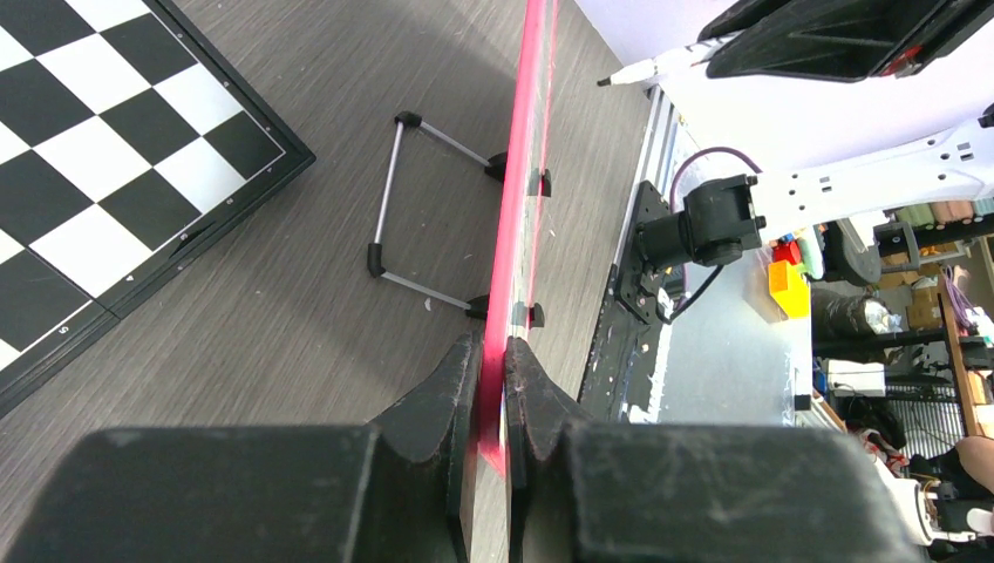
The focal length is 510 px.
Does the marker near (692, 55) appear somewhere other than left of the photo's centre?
yes
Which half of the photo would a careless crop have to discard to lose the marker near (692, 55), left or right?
right
